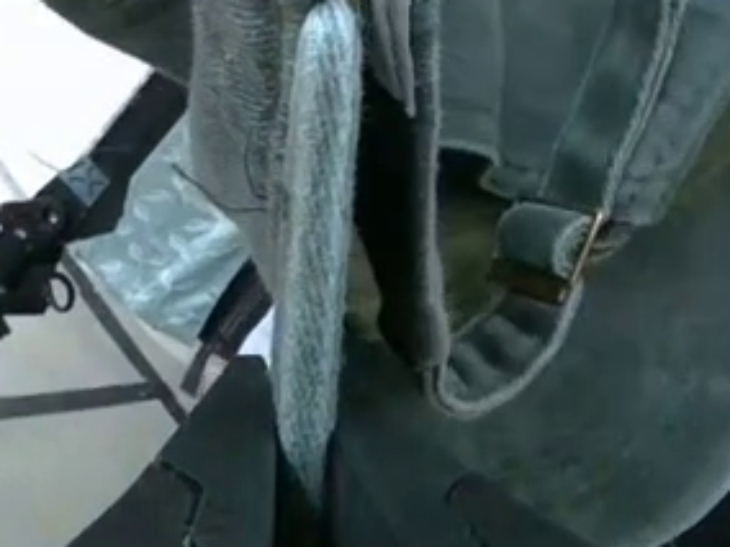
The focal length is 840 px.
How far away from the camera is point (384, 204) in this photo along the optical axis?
0.344 ft

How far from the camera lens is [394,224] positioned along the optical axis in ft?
0.348

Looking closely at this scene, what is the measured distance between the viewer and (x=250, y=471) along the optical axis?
0.073m

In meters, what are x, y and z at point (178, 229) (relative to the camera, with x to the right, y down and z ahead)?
(-0.612, -0.143, 2.667)

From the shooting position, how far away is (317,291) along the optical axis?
8.3 cm

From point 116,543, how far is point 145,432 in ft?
7.218

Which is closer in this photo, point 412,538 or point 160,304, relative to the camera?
point 412,538

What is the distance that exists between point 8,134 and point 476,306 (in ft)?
10.580

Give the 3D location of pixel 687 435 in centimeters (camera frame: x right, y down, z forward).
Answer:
(6.0, 3.1, 17.1)

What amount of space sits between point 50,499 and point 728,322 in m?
1.808

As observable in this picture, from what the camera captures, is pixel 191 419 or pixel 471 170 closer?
pixel 191 419

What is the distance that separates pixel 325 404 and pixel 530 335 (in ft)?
0.217

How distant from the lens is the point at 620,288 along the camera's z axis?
165 millimetres

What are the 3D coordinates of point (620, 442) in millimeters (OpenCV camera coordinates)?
(47, 32, 170)

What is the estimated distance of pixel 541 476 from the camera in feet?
0.538

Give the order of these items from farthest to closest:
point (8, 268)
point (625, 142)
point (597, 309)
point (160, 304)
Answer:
1. point (160, 304)
2. point (8, 268)
3. point (597, 309)
4. point (625, 142)

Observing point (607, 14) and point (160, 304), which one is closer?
point (607, 14)

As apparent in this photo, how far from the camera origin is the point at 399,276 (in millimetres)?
111

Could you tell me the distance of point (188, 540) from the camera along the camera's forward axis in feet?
0.199

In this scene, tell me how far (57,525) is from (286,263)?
182.4 centimetres

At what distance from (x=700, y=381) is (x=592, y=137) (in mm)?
58

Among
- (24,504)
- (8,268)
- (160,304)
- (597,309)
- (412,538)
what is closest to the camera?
(412,538)

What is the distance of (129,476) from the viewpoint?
197.1 cm
